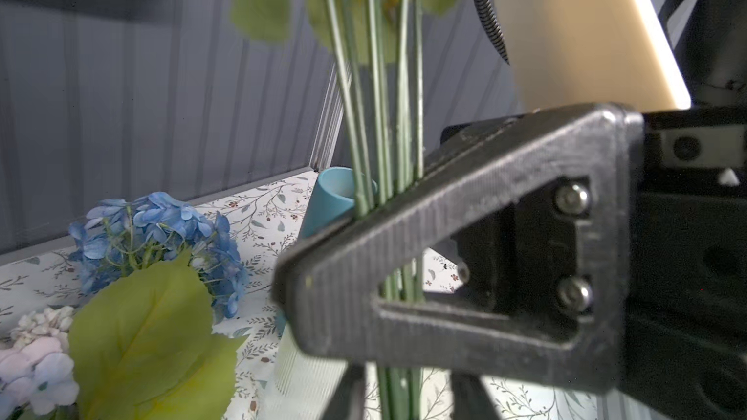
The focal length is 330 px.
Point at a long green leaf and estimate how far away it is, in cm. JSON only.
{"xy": [138, 337], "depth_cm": 28.5}
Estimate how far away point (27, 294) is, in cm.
36.4
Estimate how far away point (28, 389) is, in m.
0.228
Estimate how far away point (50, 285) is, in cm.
38.0
